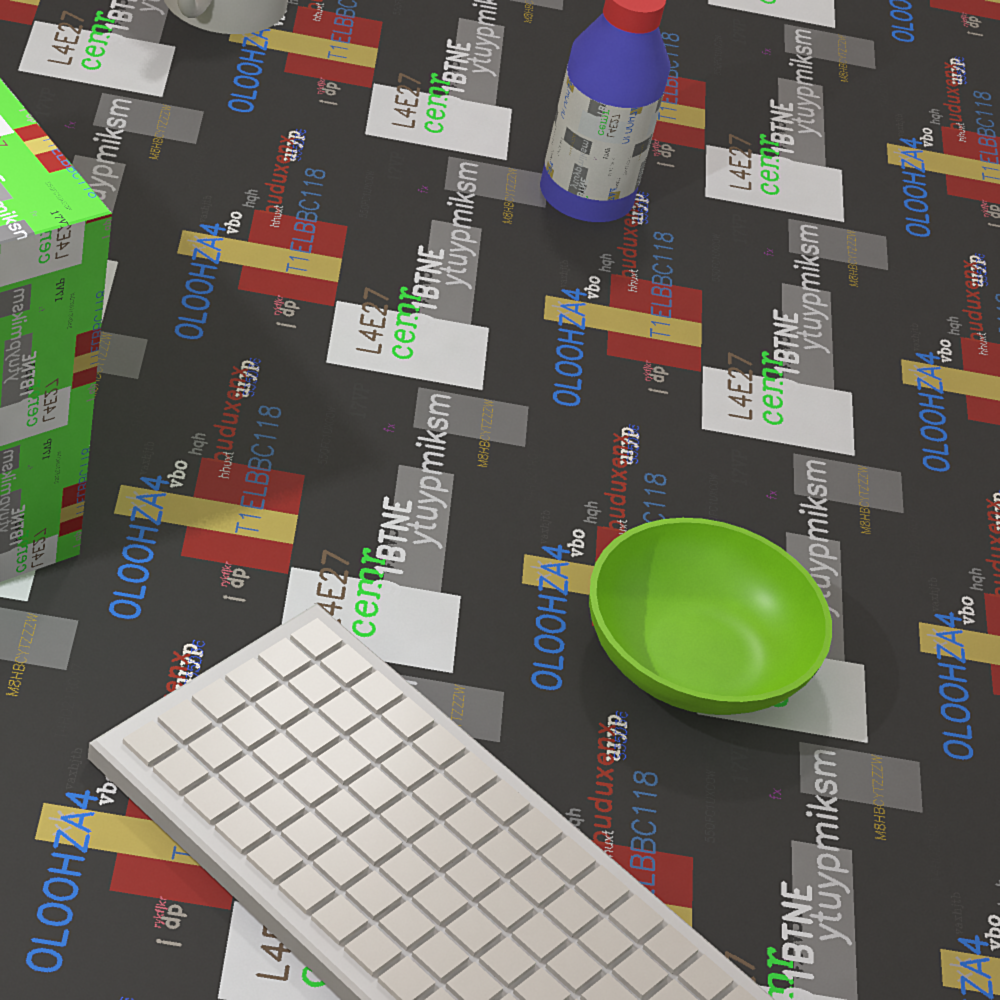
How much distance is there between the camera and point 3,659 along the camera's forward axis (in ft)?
3.735

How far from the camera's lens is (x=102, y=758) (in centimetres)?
109.7

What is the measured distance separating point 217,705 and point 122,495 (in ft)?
0.474

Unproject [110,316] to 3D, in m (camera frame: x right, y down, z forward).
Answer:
(-0.191, -0.090, 1.304)

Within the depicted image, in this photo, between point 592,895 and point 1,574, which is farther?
point 1,574

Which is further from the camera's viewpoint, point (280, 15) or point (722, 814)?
point (280, 15)

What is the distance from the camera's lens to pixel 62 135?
4.584ft

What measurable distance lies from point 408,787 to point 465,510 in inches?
7.33

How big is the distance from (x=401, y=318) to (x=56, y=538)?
0.249 metres

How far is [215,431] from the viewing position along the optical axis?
126.0 centimetres

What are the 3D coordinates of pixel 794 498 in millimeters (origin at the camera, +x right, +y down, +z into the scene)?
(144, -1, 1298)

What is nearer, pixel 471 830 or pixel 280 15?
pixel 471 830

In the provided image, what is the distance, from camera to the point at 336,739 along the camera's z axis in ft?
3.675

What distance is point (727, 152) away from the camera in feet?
4.891

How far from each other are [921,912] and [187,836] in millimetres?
312

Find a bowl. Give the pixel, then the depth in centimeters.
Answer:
(708, 615), 122.6 centimeters

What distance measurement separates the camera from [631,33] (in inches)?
53.35

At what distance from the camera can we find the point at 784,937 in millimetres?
1107
